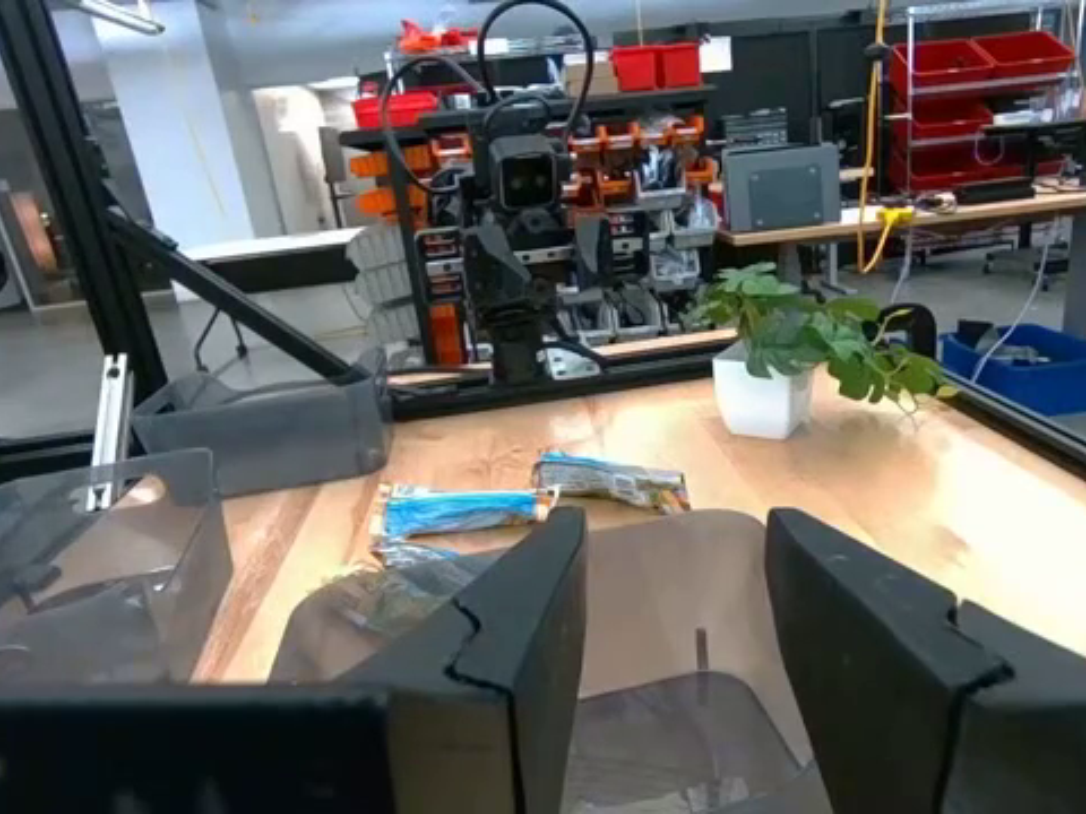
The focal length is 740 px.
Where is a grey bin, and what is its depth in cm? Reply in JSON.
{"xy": [295, 433], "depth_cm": 58.8}
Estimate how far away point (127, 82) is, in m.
4.229
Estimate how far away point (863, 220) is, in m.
2.261
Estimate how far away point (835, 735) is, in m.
0.082
